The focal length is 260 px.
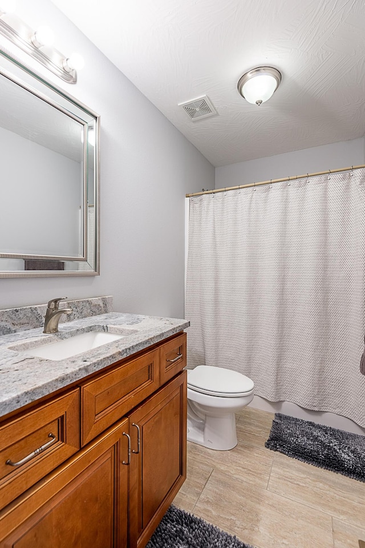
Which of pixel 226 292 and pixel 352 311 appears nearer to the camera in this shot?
pixel 352 311

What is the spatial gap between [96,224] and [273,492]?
1.67 m

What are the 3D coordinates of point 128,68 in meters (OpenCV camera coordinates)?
(-0.32, -1.23, 1.54)

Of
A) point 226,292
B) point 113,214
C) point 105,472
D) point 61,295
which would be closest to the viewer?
point 105,472

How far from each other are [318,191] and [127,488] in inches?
80.1

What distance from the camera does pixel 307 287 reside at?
192cm

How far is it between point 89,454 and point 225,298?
1.66m

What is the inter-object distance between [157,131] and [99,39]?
2.05ft

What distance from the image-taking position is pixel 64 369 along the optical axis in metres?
0.65

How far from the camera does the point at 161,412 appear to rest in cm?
104

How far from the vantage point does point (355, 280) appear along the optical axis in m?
1.77

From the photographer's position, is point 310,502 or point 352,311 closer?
point 310,502

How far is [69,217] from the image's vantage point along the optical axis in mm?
1276

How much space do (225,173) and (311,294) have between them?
175cm

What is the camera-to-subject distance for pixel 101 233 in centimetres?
145

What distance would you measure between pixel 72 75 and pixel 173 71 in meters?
0.62

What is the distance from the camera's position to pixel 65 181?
125 centimetres

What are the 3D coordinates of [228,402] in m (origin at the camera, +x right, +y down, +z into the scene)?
(0.28, 0.77, 1.53)

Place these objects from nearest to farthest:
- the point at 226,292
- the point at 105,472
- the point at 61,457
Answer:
the point at 61,457 → the point at 105,472 → the point at 226,292

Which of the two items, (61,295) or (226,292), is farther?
(226,292)

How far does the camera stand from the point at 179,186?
2248mm

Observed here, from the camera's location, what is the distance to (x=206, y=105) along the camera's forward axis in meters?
1.85

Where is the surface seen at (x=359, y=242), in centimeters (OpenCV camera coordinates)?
(120, -21, 175)
